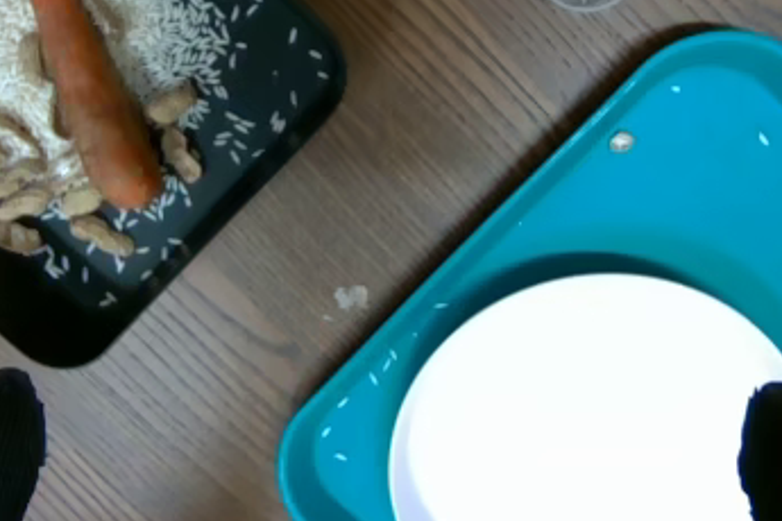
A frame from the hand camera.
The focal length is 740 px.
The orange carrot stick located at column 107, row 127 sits 239 mm from the gripper's fingertips.
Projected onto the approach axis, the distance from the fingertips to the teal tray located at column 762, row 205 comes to 205 mm.
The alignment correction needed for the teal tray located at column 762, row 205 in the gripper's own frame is 159 mm right and 88 mm down.
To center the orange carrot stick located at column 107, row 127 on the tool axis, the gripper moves 117 mm left and 50 mm down.
